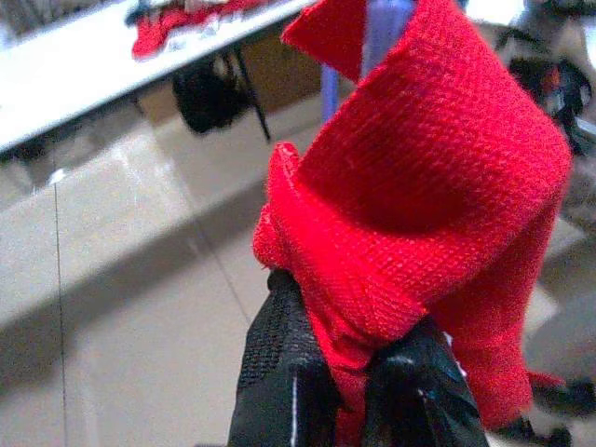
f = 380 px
| closest to lens, the spot at pixel [352, 364] or the spot at pixel [191, 38] | The spot at pixel [352, 364] |
| the spot at pixel [457, 329] depth | 92 mm |
| the spot at pixel [474, 155] depth estimate | 53 mm |
| the spot at pixel [43, 35] z-depth | 980 mm |
| the spot at pixel [303, 337] distance to camera | 63 mm |
